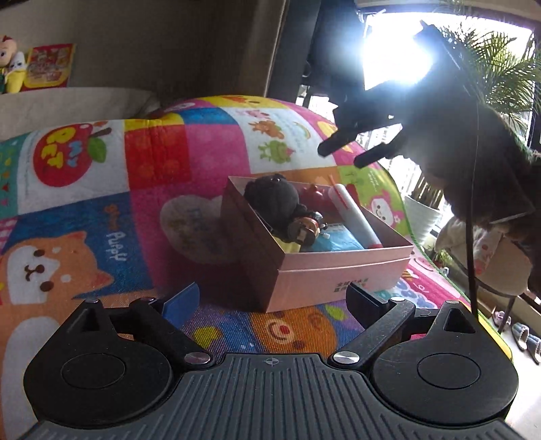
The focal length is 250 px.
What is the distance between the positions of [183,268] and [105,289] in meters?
0.090

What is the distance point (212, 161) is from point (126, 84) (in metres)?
0.868

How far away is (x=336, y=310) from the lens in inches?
10.02

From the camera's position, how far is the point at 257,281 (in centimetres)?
24.8

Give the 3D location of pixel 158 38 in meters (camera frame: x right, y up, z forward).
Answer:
(-0.501, 0.824, 0.831)

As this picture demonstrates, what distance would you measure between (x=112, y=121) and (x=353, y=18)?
1808mm

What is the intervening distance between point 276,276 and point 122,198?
261mm

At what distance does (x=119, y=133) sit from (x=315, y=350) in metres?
0.387

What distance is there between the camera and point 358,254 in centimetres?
24.3

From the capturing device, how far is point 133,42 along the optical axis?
2.554ft

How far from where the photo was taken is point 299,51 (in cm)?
92.2

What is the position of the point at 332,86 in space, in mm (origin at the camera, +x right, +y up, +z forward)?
(419, 926, 1507)

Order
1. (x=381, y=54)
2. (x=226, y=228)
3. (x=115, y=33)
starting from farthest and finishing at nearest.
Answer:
1. (x=381, y=54)
2. (x=115, y=33)
3. (x=226, y=228)

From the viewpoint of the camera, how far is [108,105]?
71.4 cm

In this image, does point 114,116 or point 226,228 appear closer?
point 226,228

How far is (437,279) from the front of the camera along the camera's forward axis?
38.3 cm

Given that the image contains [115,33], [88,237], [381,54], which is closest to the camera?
[88,237]

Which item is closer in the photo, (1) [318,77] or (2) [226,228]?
(2) [226,228]

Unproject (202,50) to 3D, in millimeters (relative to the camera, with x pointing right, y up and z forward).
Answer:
(-317, 799, 950)

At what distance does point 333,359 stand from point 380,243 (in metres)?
0.275

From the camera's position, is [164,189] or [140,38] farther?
[140,38]

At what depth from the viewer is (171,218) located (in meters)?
0.342

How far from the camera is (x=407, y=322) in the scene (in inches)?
3.12
